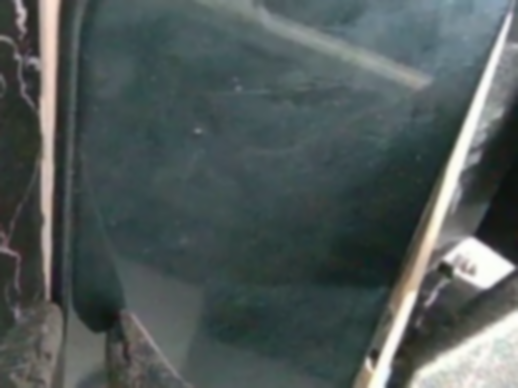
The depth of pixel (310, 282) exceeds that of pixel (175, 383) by 2 inches.
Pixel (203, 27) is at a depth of 5 inches.
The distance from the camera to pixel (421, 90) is 6 inches.
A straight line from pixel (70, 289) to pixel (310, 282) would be 2 inches long.
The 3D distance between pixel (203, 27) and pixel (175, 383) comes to 2 inches.
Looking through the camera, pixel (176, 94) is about 5 inches away.
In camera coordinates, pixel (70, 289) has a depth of 5 inches.
